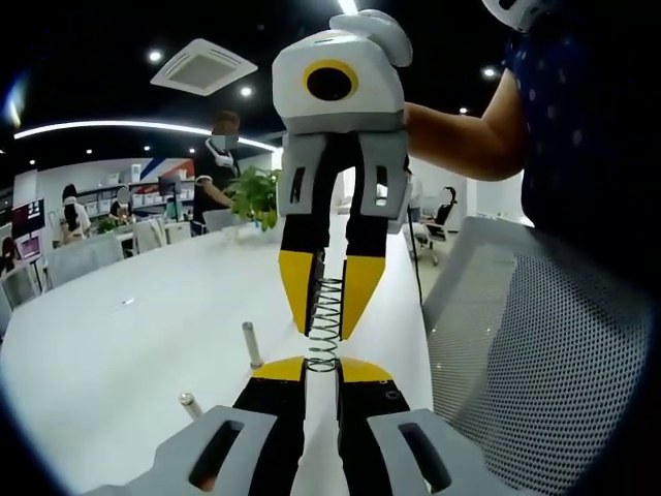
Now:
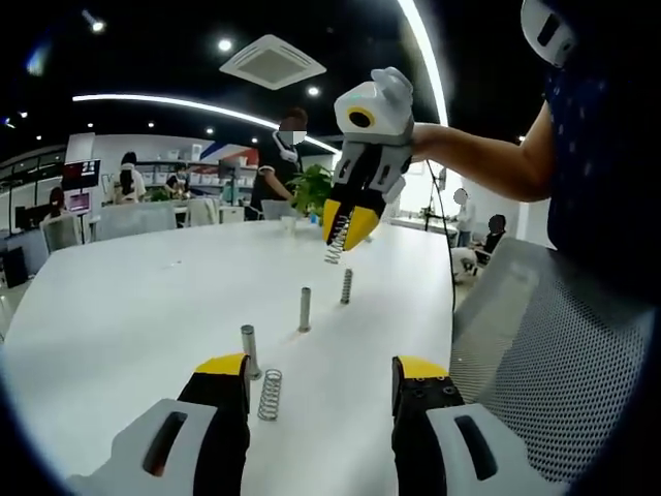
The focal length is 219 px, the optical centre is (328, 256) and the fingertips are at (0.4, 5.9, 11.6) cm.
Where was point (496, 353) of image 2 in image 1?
[479, 348]
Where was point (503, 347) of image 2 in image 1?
[486, 340]
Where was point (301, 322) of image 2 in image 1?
[252, 359]
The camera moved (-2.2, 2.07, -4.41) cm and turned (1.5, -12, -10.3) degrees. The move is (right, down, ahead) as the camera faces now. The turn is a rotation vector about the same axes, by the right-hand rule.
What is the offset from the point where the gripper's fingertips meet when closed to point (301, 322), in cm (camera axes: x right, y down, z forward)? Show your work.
In image 1: (252, 359)
Lens distortion: too large to triangulate
Depth ≈ 26.9 cm
Right of the camera ≈ -3.4 cm
Down from the camera ≈ 8.4 cm
Offset = (right, down, depth) - fingertips = (-3.4, 8.4, 26.9) - (0.4, 5.9, 11.6) = (-3.8, 2.5, 15.3) cm
Between the fingers? no
